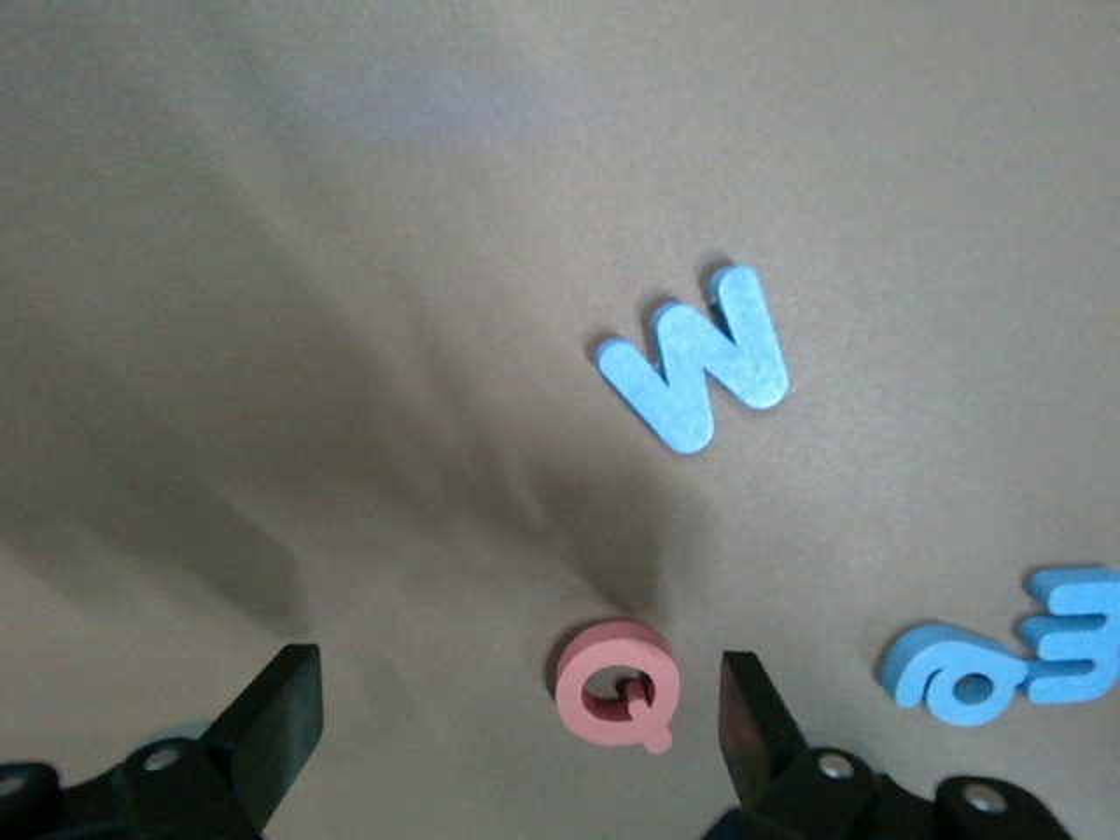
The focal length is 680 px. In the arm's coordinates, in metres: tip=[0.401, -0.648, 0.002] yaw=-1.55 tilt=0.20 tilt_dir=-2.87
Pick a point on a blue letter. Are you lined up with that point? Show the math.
Blue letter: at (741, 357)
Where the gripper would land: (523, 653)
Gap right in the image ~ 0.051 m
Gap up in the image ~ 0.077 m
Image right, in the arm's axes = (cos(yaw), sin(yaw)) = (cos(-1.55), sin(-1.55)) = (0.021, -1.000)
Image up, in the arm's axes = (-sin(yaw), cos(yaw)) = (1.000, 0.021)
Move = gap right * image right + gap up * image up = 0.051 * (0.021, -1.000) + 0.077 * (1.000, 0.021) = (0.078, -0.049) m
Target = tip + move = (0.401, -0.648) + (0.078, -0.049) = (0.479, -0.697) m
Length of the move = sqrt(0.078**2 + (-0.049)**2) = 0.092 m
Lined up (within 0.02 m)? 0.092 >= 0.02, so no
